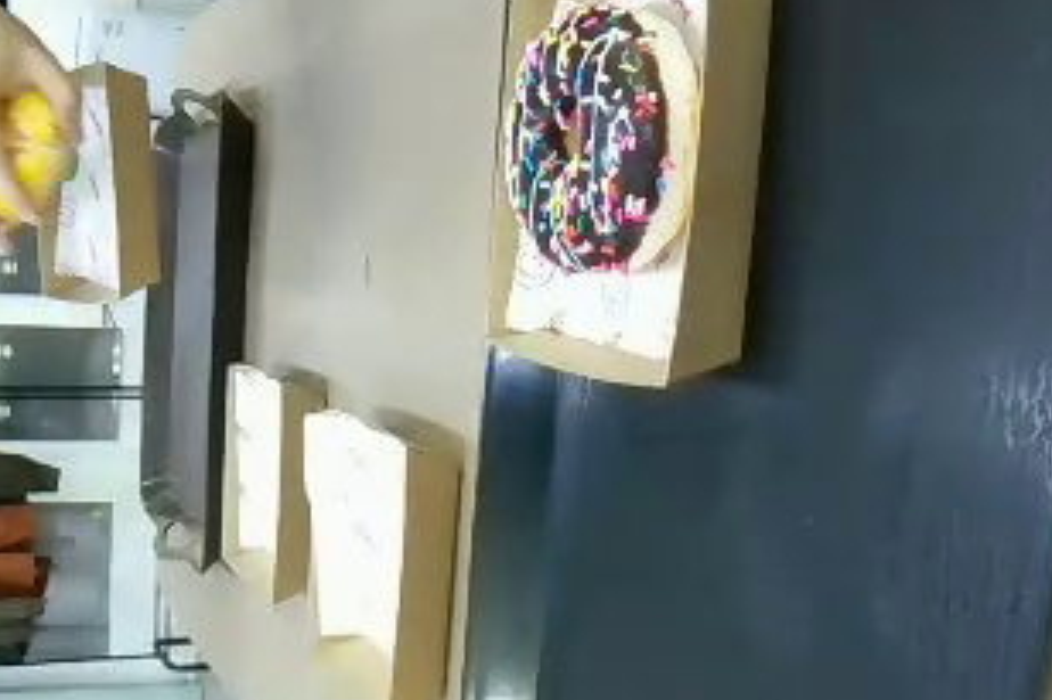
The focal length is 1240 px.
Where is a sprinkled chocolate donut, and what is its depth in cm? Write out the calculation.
Position in the image: (599, 90)
Opposite edges: (586, 270), (613, 8)
Span in pixels = sqrt((613 - 586)^2 + (270 - 8)^2) = 263 px
Physical span: about 8.8 cm
Distance from the camera = focal length * physical span / span in pixels = 1240 * 8.8 / 263 = 41.5 cm
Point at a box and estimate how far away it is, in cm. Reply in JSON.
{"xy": [674, 312], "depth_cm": 37.0}
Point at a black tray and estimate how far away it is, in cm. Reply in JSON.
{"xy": [804, 537], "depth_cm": 35.7}
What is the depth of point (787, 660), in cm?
36.3
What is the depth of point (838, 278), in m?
0.342
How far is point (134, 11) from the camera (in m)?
4.024
